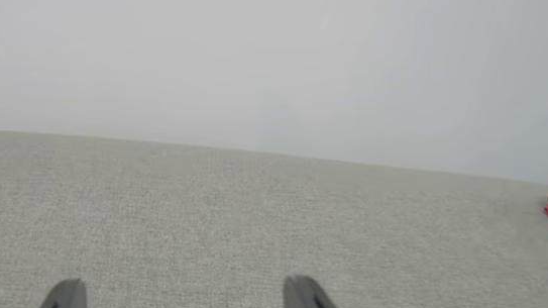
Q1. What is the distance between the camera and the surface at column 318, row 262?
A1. 32.9 centimetres

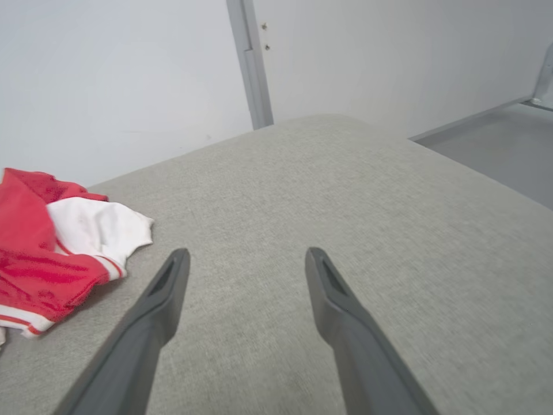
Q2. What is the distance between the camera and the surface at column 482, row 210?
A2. 24.2 centimetres

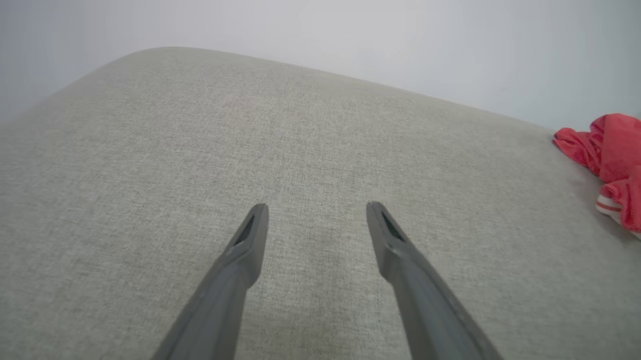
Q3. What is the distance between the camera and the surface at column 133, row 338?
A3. 11.2 centimetres

